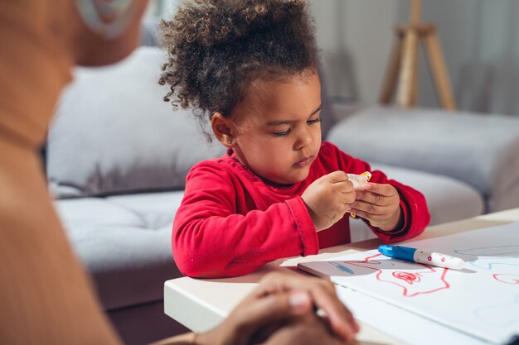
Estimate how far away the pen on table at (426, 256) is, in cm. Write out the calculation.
Edge pixels: (377, 248), (464, 265)
True size ≈ 11.3 cm
Size in the image = √((464 − 377)² + (265 − 248)²) = 89 px
Focal length ≈ 660 px
Depth = focal length × true size ÷ size in the image = 660 × 11.3 ÷ 89 = 83.8 cm
